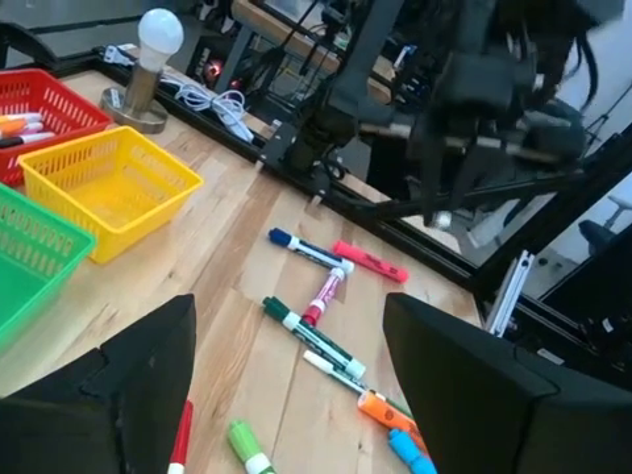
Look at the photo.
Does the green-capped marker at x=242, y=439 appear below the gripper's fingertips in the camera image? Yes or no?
Yes
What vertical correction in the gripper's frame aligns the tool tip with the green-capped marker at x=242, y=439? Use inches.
7.3 inches down
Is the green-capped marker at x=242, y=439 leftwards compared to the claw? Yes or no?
Yes
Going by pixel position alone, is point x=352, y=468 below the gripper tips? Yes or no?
Yes
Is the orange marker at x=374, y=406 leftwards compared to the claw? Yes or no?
No
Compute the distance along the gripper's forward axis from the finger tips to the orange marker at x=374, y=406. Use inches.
Around 8.9 inches
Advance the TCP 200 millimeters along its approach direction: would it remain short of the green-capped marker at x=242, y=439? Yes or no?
No
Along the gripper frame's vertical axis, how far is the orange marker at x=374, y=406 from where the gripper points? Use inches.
8.9 inches down
